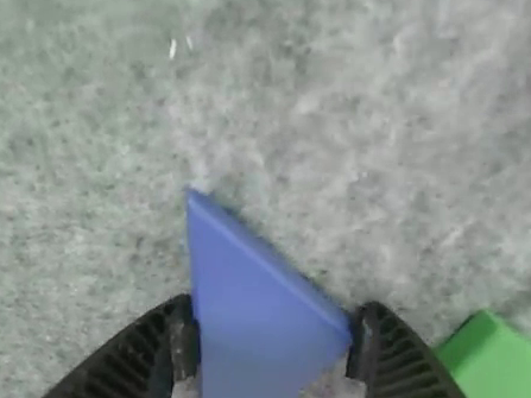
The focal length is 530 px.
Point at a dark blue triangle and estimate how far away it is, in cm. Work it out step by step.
Position in the image: (248, 323)
Edge pixels: (197, 322), (342, 311)
Size in pixels = √((342 - 197)² + (322 - 311)²) = 145 px
Actual size ≈ 3.0 cm
Depth = focal length × actual size / size in pixels = 530 × 3.0 / 145 = 11.0 cm
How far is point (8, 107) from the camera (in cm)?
9.7
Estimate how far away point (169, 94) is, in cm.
9.6
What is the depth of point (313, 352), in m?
0.114
